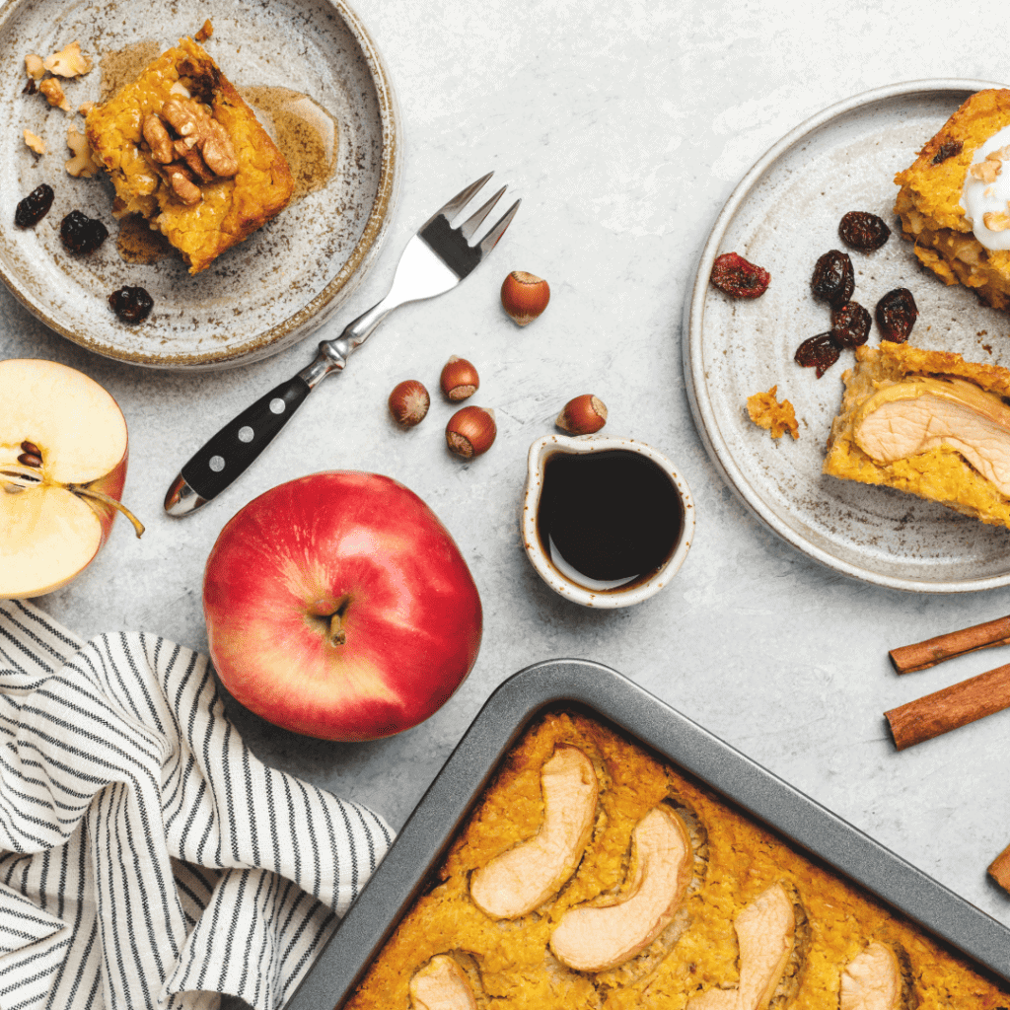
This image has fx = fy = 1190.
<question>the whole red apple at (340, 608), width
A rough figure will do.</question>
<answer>Maybe 0.08 m.</answer>
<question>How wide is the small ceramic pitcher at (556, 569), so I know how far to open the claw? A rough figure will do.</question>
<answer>roughly 0.05 m</answer>
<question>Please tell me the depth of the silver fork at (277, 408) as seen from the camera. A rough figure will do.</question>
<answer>Around 0.39 m.</answer>
